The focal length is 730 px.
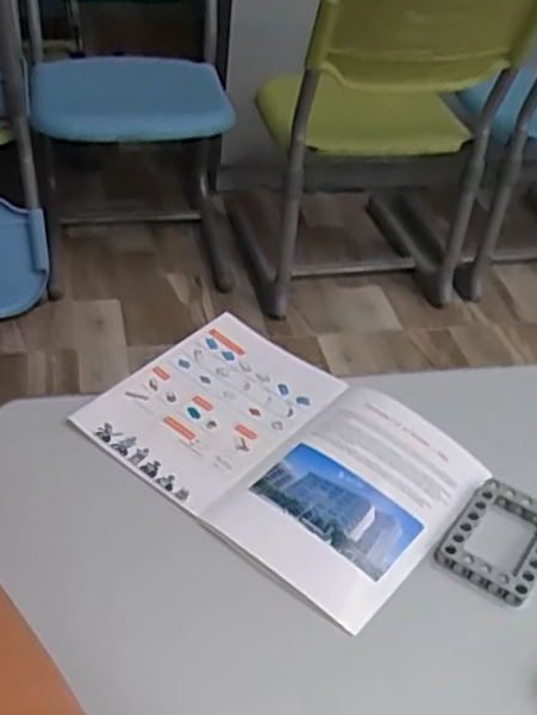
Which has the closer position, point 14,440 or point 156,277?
point 14,440

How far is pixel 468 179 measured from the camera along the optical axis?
1421mm

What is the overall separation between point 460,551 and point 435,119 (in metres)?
1.095

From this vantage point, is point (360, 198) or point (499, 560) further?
point (360, 198)

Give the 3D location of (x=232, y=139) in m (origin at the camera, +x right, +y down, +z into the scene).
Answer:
(-0.085, -0.454, 1.685)

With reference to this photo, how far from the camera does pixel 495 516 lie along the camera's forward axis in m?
0.421

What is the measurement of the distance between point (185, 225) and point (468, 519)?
1424 mm

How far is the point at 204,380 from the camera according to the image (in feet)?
1.609

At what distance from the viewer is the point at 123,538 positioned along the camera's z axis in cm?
41.0

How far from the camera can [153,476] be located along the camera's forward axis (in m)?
0.425

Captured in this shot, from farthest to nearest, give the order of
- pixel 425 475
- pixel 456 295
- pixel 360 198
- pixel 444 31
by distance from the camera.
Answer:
pixel 360 198, pixel 456 295, pixel 444 31, pixel 425 475

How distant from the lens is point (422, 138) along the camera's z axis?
4.589ft

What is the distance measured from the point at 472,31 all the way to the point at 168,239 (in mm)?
774

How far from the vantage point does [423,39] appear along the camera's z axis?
1228mm

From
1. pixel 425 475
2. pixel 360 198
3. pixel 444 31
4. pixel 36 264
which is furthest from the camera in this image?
pixel 360 198

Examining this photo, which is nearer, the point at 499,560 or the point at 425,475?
the point at 499,560

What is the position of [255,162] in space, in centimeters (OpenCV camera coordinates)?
(-3.7, -42.3, 175.1)

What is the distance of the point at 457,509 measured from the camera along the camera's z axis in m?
0.419

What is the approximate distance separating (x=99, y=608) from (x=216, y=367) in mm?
183

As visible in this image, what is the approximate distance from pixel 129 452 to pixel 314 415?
0.394ft

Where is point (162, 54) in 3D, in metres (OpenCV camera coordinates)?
(-0.236, -0.635, 1.697)

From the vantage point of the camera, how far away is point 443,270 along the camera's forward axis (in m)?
1.542

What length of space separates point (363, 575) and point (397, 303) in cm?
129.4
